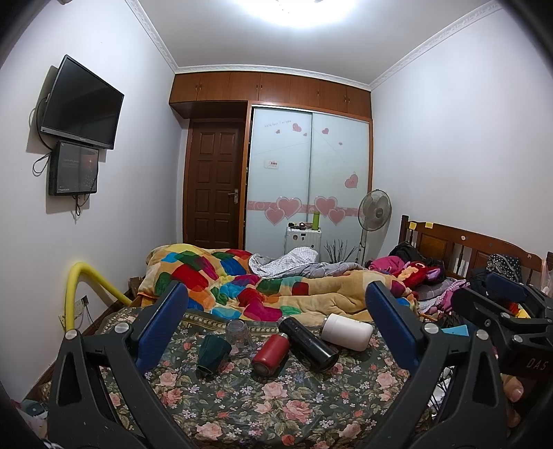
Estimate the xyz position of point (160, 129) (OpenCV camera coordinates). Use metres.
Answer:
(-1.327, -1.066, 1.984)

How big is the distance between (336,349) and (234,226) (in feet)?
8.486

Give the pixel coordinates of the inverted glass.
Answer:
[238, 333]

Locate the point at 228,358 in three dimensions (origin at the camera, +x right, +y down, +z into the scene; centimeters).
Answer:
(-12.3, 34.4, 44.8)

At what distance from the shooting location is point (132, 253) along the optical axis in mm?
1628

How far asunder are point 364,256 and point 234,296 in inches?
78.15

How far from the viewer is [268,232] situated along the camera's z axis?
2412 millimetres

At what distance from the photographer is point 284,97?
2.174m

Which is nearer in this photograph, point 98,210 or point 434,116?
point 98,210

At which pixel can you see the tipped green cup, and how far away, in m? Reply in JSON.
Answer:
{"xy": [213, 354], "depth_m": 0.400}

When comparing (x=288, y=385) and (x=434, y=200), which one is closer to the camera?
(x=288, y=385)

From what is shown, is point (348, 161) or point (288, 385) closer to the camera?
point (288, 385)

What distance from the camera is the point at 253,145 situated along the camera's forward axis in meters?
2.267

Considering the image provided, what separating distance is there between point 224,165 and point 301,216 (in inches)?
51.71

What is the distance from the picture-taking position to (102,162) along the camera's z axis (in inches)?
42.68

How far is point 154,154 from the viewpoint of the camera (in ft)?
6.394

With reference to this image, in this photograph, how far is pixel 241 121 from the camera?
9.077 feet

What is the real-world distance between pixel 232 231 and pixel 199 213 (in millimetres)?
539

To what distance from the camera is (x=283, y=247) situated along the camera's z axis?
2435mm
